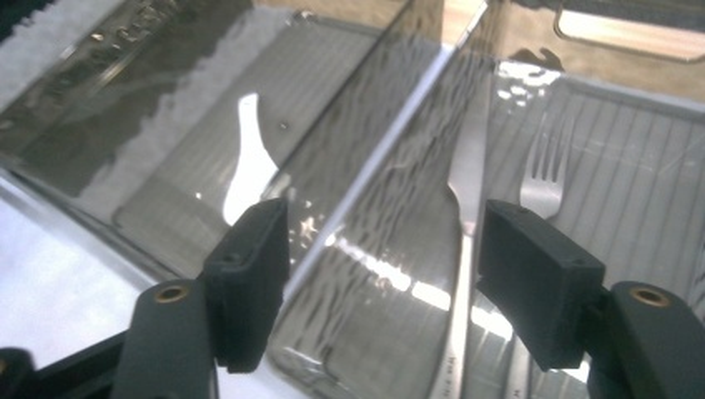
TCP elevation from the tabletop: 0.108 meters
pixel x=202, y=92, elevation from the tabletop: 0.016 meters
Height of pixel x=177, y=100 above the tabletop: 0.026 meters
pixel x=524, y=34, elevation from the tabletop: 0.023 meters
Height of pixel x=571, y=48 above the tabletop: 0.021 meters
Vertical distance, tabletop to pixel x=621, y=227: 0.000 meters
